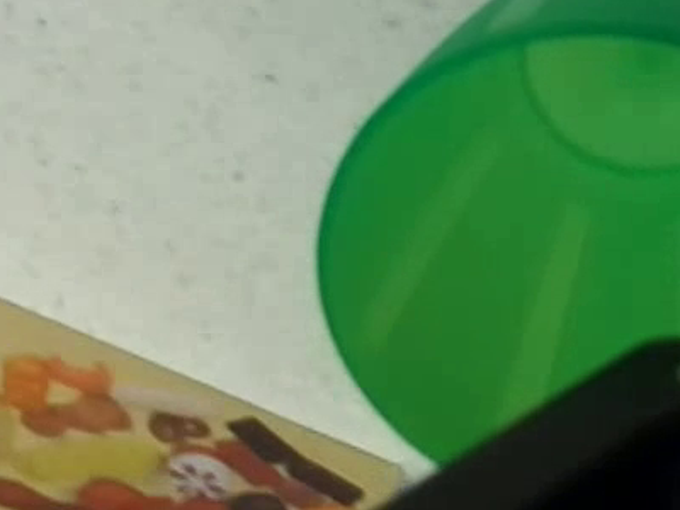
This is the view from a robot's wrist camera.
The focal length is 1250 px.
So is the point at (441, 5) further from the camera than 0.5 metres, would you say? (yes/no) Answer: No
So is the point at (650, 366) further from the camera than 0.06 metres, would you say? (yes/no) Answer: Yes
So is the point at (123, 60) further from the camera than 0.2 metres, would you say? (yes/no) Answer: Yes
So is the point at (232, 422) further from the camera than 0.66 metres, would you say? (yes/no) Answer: No
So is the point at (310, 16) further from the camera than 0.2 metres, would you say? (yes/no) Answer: Yes
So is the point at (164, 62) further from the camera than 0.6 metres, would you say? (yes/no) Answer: No
